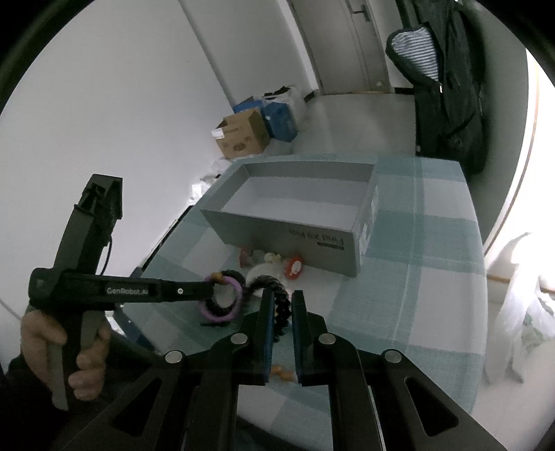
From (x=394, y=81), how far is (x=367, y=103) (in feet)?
1.793

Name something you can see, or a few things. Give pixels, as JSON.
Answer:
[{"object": "black bead bracelet", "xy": [279, 301]}]

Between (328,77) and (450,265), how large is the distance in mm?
2610

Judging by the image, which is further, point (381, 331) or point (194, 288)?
point (194, 288)

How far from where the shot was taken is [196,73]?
0.904m

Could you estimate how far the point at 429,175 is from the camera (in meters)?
0.240

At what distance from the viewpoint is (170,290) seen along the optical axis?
16.1cm

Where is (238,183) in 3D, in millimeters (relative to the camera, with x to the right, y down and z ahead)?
(-61, -79, 284)

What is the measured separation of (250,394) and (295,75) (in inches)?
96.85

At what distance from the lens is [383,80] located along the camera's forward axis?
63.78 inches

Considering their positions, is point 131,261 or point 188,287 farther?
point 131,261

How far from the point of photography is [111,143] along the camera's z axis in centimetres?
66.9

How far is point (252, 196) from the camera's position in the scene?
1.017ft

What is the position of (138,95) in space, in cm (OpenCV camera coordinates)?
(-71.3, -72.1, 69.1)

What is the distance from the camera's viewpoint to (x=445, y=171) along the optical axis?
0.233 meters

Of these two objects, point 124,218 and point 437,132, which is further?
point 124,218

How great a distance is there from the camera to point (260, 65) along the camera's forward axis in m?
1.319

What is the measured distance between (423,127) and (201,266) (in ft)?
1.766
